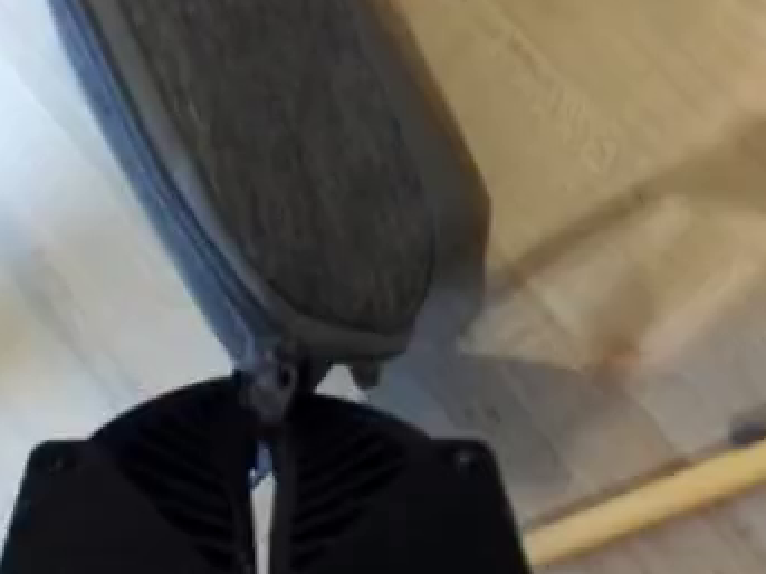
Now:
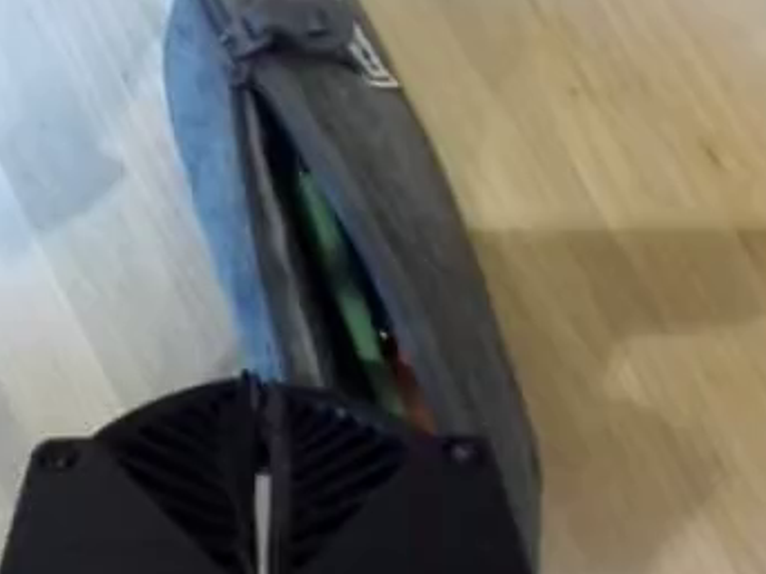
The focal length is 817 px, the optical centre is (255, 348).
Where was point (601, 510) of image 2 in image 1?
[641, 69]
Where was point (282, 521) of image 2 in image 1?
on the gripper
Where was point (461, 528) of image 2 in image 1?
on the gripper
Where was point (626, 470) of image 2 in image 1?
[660, 0]
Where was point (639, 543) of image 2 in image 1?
[707, 93]
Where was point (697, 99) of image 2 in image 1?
out of view
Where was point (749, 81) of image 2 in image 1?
out of view
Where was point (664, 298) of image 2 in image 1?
out of view
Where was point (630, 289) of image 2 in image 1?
out of view
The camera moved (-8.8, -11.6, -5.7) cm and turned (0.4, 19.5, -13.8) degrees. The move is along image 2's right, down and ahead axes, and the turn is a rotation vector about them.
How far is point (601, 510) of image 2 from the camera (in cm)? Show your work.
In image 1: (641, 69)
Lens distortion: small
With the camera's turn undone = (641, 69) rotated by (-0.4, -19.5, 13.8) degrees = (387, 162)
Disparity in y = 162 - 510 = -348 px
Pixels from centre = 162 - 348 = -186 px
Depth = (focal length × move down - pixels from centre × move ahead) / disparity = (817 × (-11.6) - (-186) × (-5.7)) / (-348) = (-9477.2 - 1060.2) / (-348) = -10537.4 / (-348) = 30.3 cm
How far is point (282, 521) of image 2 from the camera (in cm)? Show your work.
In image 1: it moves with the camera, so can't triangulate
Depth by eye ≈ 13.7 cm
